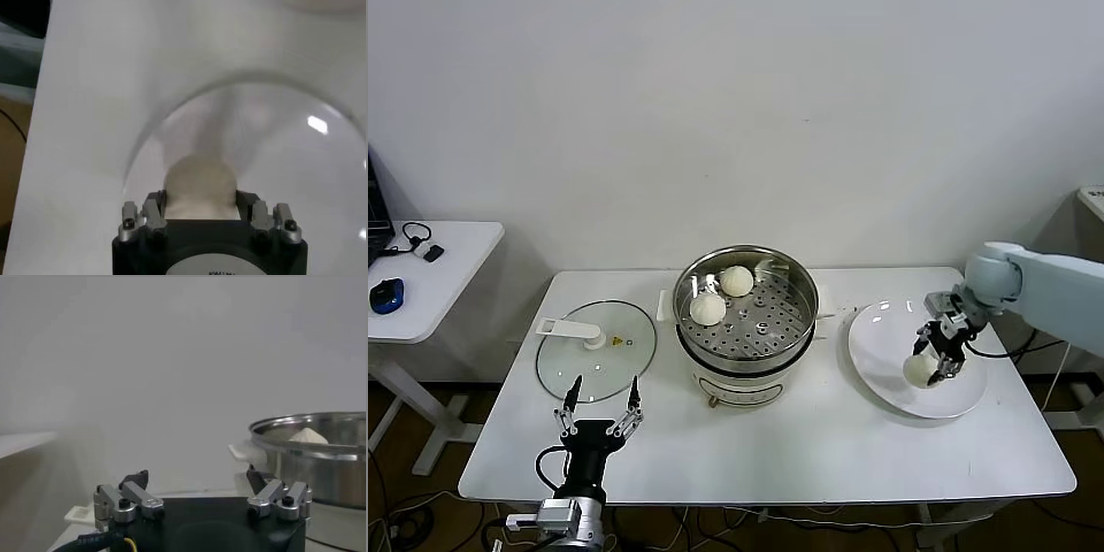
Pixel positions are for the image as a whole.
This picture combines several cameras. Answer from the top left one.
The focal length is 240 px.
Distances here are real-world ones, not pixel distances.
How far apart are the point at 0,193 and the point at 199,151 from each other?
111.6 centimetres

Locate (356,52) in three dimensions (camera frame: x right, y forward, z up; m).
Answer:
(0.225, 0.307, 0.109)

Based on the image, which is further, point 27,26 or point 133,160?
point 27,26

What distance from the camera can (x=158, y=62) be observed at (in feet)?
1.022

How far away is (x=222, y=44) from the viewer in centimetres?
31.0

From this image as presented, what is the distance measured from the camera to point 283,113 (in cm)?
29.6

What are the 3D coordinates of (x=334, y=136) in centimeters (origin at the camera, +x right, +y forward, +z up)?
(18.7, 29.3, 0.1)

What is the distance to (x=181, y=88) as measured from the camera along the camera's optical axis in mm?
310

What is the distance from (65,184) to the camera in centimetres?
31.1

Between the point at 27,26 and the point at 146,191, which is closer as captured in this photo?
the point at 146,191

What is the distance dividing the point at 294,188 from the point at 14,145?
44.66 inches

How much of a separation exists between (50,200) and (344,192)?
0.371 m

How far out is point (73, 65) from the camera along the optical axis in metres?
0.313

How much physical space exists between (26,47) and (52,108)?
684mm

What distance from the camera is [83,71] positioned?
313 mm

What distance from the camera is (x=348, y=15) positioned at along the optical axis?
12.13 inches

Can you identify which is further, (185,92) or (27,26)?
(27,26)
